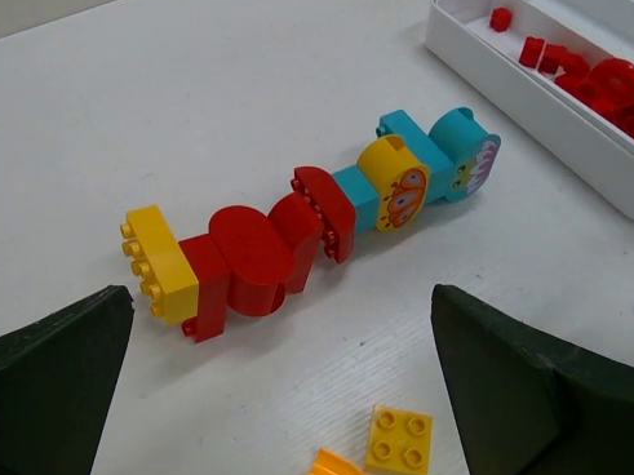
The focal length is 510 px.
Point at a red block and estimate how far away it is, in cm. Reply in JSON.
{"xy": [199, 249], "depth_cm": 28.2}
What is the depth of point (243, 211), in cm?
30.7
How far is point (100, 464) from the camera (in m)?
0.277
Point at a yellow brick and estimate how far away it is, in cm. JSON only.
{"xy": [400, 433], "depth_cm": 26.4}
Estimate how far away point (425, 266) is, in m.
0.343
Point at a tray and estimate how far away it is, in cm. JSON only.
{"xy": [621, 13], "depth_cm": 46.2}
